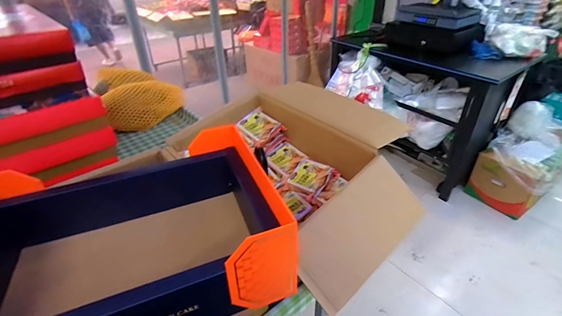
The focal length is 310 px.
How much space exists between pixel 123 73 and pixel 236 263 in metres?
1.114

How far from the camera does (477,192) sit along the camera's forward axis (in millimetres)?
1629

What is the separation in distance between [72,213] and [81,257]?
0.067 meters

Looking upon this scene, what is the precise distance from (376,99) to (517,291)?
1.062 meters

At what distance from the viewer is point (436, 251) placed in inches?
54.67

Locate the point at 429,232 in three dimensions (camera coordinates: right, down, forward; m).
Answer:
(0.710, 0.357, 1.477)

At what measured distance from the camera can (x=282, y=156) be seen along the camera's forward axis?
802mm

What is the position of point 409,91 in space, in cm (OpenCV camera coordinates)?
(71.5, -37.0, 172.3)

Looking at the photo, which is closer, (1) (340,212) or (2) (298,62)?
(1) (340,212)

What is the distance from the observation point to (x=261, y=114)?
820 mm

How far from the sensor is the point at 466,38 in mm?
1562

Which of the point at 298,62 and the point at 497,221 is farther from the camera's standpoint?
the point at 298,62

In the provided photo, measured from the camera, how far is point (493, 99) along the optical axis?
54.60 inches

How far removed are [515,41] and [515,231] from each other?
91.9 cm

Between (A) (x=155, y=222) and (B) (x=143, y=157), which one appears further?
(B) (x=143, y=157)

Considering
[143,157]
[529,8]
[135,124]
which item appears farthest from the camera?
[529,8]

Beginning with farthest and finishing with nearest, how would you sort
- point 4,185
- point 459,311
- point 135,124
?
point 459,311 > point 135,124 > point 4,185

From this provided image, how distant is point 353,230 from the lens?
505 millimetres

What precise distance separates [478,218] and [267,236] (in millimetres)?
1654

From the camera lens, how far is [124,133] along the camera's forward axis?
1.088 m

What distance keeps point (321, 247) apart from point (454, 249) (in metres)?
1.184

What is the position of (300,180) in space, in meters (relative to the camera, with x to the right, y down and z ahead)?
(0.045, 0.053, 0.720)

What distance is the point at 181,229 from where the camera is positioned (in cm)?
52.9
